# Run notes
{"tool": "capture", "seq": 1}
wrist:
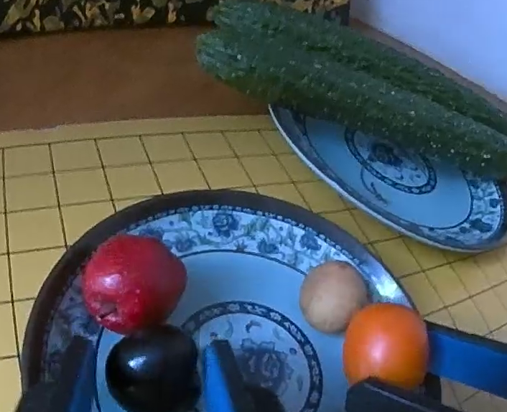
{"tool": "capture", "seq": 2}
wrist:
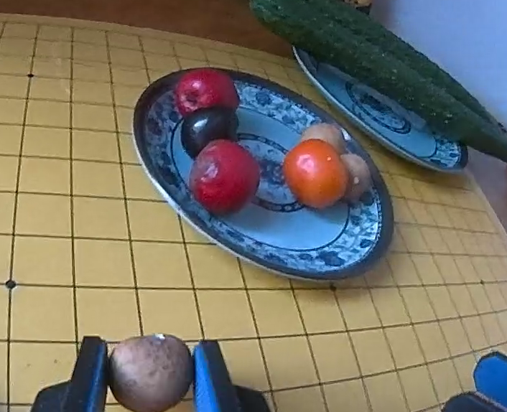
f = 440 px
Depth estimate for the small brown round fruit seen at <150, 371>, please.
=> 10.3 cm
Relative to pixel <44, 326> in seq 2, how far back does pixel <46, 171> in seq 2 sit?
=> 4.4 cm
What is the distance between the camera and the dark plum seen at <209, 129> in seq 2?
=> 20.0 cm
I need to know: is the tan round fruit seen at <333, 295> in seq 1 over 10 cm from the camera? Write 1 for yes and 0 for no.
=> 1
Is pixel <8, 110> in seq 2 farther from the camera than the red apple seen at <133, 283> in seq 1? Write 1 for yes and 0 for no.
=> 1
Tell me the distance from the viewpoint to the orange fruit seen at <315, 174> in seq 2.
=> 21.1 cm
